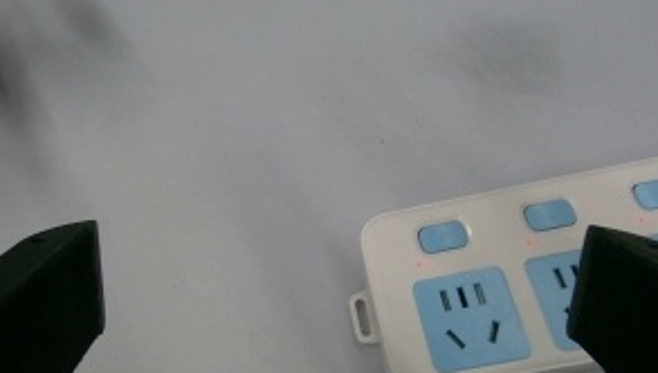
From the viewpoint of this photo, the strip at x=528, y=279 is 7.3in away.
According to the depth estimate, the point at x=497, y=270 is 7.4in from the camera.
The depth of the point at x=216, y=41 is 11.9in.
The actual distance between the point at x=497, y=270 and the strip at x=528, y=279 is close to 0.4in.
